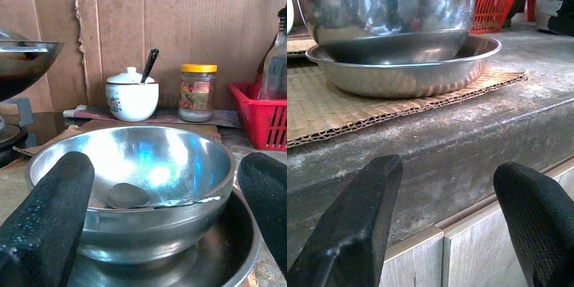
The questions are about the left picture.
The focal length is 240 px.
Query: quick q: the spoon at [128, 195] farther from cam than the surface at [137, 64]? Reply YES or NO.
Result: NO
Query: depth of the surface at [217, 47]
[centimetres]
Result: about 53.1 cm
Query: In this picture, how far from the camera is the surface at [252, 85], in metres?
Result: about 0.530 m
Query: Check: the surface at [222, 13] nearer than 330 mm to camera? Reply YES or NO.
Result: NO
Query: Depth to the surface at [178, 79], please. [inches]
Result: about 22.6 in
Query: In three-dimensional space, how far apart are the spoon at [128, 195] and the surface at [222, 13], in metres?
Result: about 0.468 m
